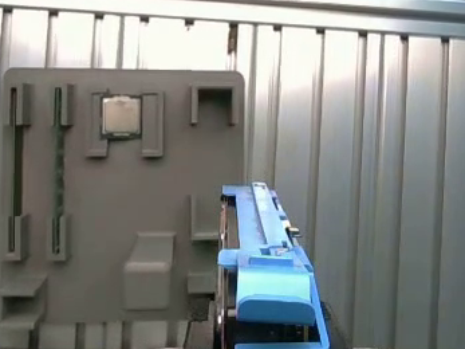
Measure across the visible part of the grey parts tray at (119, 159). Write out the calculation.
Real size ~ 21.5 cm
Edge pixels: (117, 70), (117, 320)
Size in the image = 320 - 70 = 250 px
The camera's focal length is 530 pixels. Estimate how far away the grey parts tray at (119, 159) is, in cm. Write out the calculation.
Distance from the camera = focal length * real size / size in the image = 530 * 21.5 / 250 = 45.6 cm
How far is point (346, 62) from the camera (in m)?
0.49
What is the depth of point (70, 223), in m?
0.45
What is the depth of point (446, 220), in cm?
49.0
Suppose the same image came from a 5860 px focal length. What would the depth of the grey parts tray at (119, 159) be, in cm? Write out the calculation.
Distance from the camera = focal length * real size / size in the image = 5860 * 21.5 / 250 = 504.0 cm
